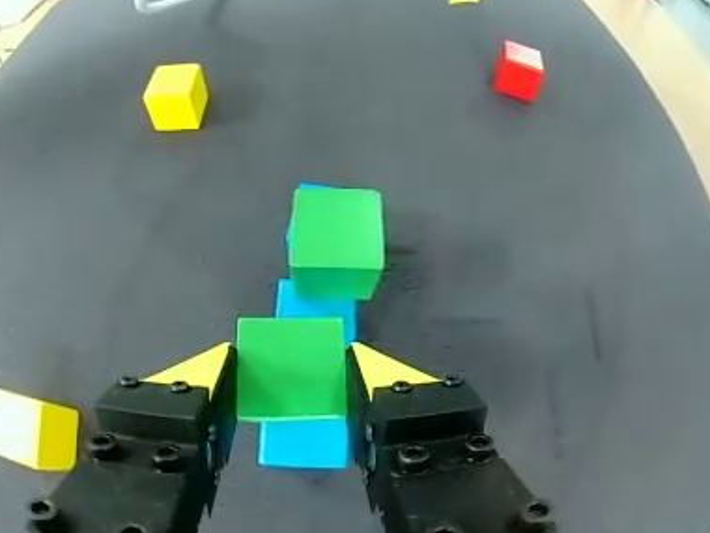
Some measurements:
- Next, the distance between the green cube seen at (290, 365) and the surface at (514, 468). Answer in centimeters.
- 12 centimeters
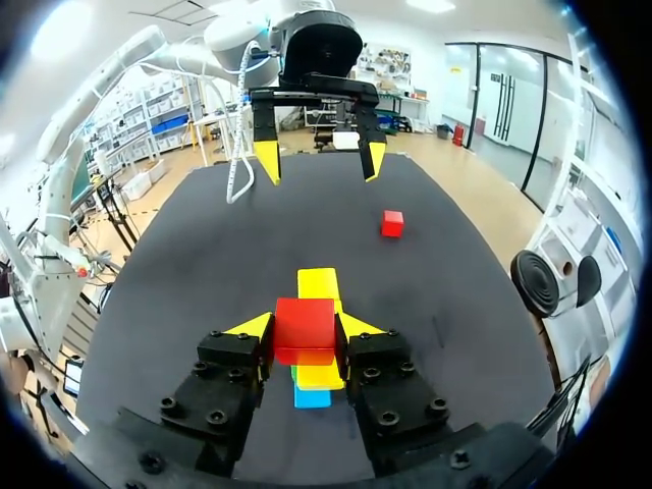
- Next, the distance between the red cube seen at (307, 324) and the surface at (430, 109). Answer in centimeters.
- 513 centimeters
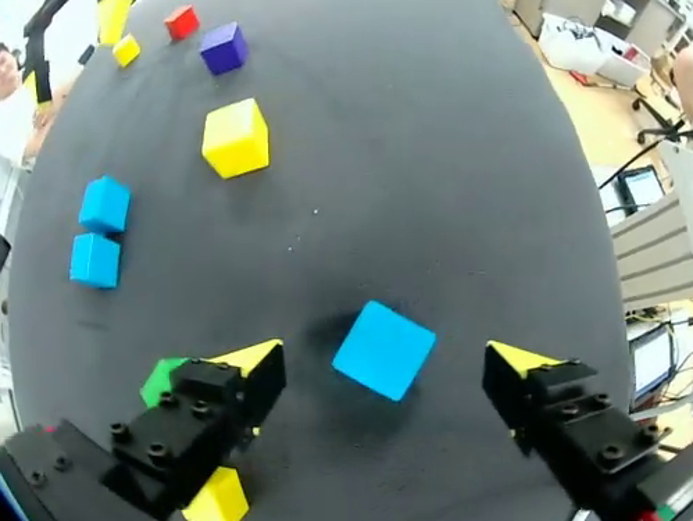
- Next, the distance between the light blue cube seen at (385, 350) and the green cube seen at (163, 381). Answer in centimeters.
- 11 centimeters
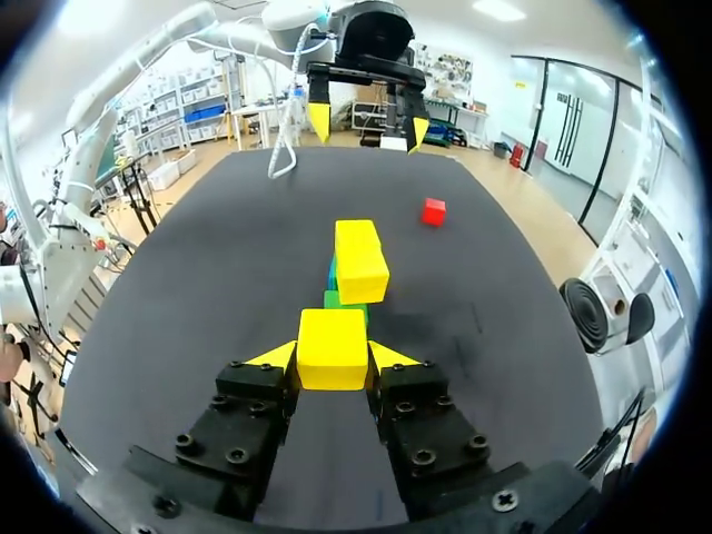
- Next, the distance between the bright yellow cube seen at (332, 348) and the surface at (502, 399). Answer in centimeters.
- 19 centimeters
